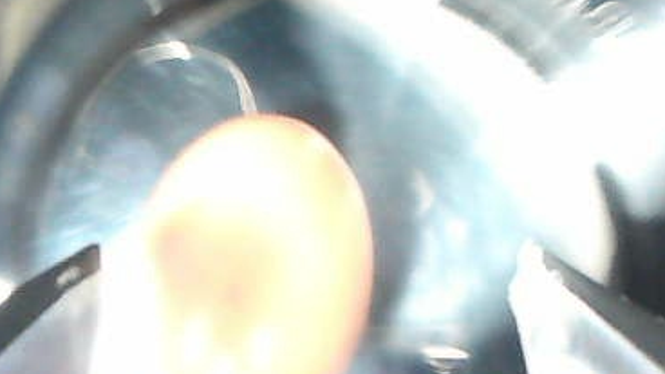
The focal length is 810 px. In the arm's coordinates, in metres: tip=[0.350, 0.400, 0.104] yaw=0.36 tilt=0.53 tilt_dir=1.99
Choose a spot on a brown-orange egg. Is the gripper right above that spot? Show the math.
Brown-orange egg: pixel (253, 280)
Where the gripper would land: (313, 265)
Gap right in the picture ≈ -0.010 m
Gap up in the picture ≈ -0.003 m
Picture right, in the arm's axes = (cos(yaw), sin(yaw)) = (cos(0.36), sin(0.36)) = (0.936, 0.352)
Picture up, in the arm's axes = (-sin(yaw), cos(yaw)) = (-0.352, 0.936)
Move = gap right × picture right + gap up × picture up = -0.010 × (0.936, 0.352) + (-0.003) × (-0.352, 0.936) = (-0.008, -0.006) m
Target = tip + move = (0.350, 0.400) + (-0.008, -0.006) = (0.342, 0.394) m
Distance to move = √((-0.008)² + (-0.006)²) = 0.010 m
Lined up (within 0.02 m)? 0.010 < 0.02, so yes
